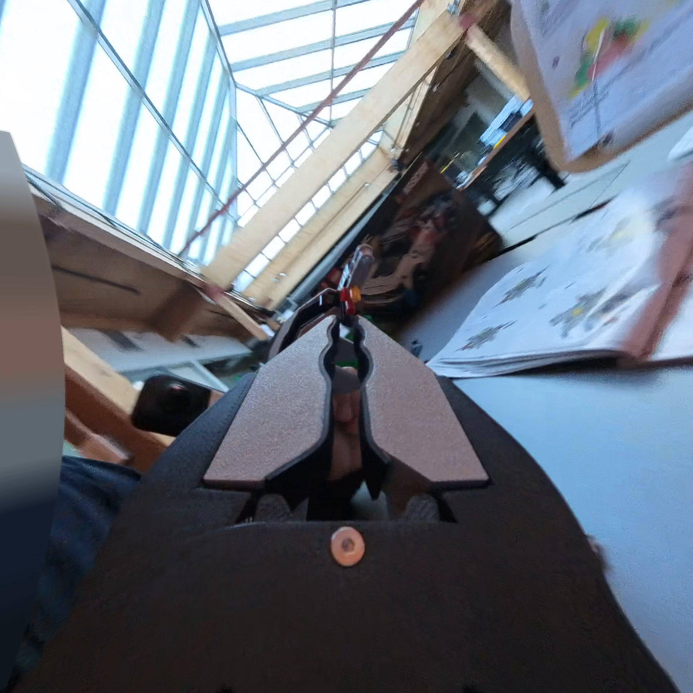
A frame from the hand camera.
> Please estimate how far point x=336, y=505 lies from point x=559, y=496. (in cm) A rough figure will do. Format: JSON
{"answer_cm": 26}
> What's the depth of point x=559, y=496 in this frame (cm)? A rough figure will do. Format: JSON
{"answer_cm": 6}
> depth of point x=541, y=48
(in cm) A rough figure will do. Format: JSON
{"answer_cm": 33}
